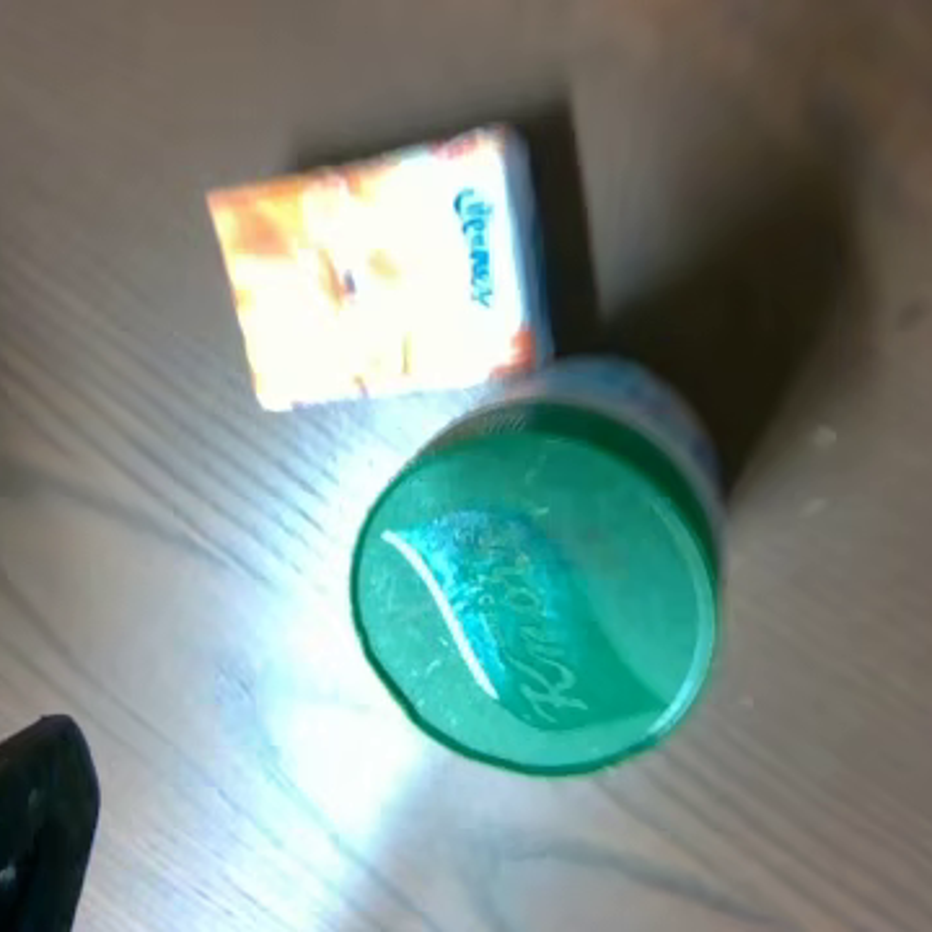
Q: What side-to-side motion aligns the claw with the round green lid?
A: right by 0.7 cm
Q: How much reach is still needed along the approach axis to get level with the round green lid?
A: 5.3 cm
